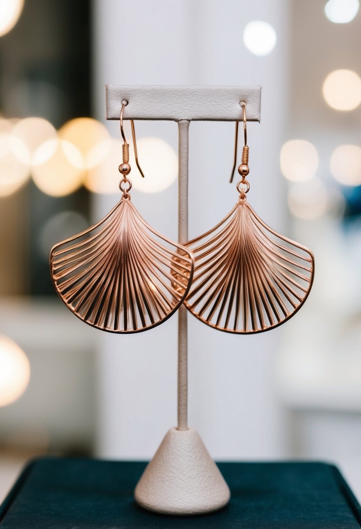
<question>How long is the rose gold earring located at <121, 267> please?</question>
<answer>About 6.0 cm.</answer>
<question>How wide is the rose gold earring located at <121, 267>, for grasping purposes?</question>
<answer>About 3.7 cm.</answer>
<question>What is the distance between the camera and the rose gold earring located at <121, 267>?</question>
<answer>About 22.7 cm.</answer>
